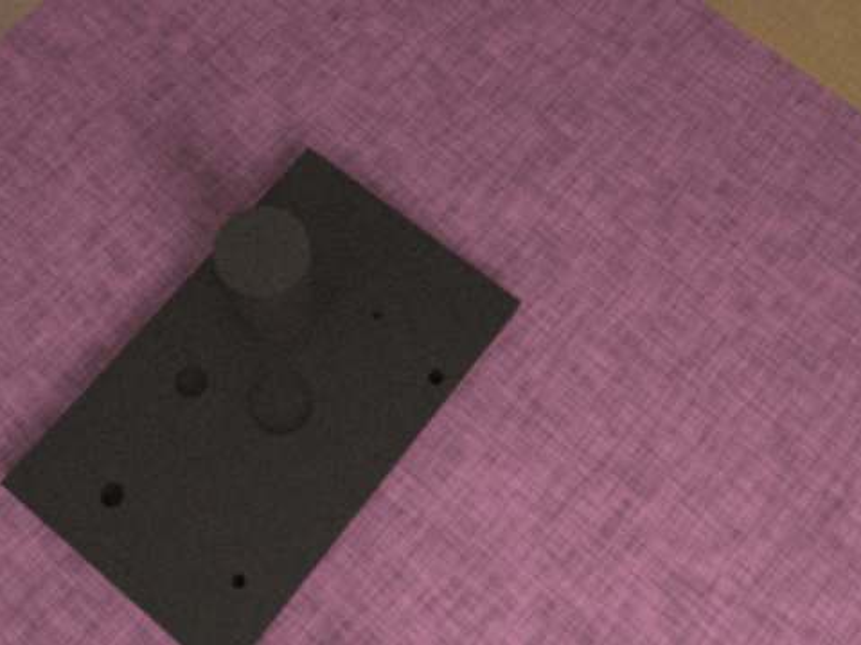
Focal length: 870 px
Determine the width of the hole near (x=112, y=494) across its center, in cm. 1.0
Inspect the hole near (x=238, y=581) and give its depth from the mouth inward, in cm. 0.9
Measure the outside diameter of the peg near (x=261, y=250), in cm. 3.5
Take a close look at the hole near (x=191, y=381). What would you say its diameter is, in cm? 1.4
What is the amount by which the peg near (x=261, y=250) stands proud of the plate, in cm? 5.6
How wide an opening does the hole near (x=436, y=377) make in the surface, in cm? 0.7
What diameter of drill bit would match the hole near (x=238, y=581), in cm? 0.6
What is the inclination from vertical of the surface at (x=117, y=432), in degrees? 90
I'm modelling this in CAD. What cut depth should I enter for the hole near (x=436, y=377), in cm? 0.9
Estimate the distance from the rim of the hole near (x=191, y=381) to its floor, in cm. 0.5
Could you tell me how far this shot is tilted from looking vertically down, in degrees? 18
